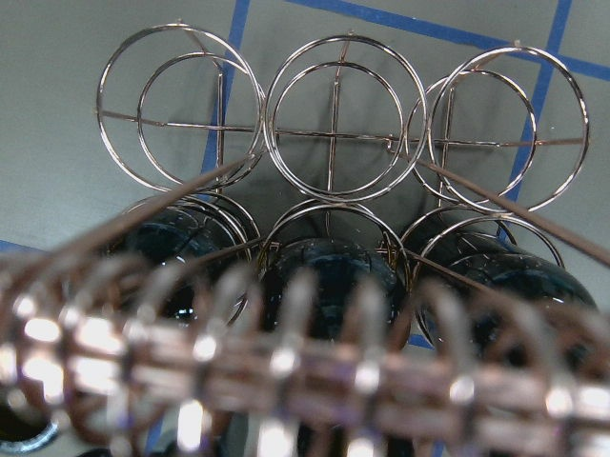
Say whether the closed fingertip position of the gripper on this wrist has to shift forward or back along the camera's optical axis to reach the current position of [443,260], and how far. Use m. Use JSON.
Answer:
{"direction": "forward", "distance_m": 0.081}

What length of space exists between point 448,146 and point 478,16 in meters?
0.10

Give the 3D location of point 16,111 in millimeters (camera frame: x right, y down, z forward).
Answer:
(-228, -89, 340)

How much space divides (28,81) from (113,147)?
0.08 meters

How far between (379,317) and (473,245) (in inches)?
3.68

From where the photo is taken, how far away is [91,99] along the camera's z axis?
33.8cm

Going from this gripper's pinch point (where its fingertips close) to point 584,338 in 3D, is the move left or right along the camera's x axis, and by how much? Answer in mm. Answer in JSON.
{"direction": "right", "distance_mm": 67}

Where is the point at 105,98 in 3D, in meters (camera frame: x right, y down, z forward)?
(-0.158, -0.098, 0.338)

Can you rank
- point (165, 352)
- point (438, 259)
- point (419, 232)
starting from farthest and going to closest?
point (419, 232) > point (438, 259) > point (165, 352)

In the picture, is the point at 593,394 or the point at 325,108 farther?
the point at 325,108

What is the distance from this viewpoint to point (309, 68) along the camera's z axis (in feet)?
1.05

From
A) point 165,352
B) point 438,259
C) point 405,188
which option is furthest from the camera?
point 405,188

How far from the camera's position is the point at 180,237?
0.20 metres

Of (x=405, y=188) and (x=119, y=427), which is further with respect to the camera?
(x=405, y=188)

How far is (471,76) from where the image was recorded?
1.095 ft

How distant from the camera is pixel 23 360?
7.6 cm

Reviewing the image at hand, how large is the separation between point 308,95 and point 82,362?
290 millimetres

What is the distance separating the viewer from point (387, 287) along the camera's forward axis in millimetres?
184

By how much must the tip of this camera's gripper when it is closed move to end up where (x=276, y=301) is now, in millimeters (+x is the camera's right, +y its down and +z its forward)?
(-24, -30, 18)

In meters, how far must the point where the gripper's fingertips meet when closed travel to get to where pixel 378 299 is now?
0.04

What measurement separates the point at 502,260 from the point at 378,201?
14.9cm

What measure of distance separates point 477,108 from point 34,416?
0.34m

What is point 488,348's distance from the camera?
0.543 ft

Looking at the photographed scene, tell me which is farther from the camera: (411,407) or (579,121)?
(579,121)

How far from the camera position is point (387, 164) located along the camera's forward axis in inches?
13.50

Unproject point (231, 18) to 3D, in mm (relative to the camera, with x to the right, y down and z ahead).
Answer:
(-60, -156, 330)

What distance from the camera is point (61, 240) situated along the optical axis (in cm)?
35.4
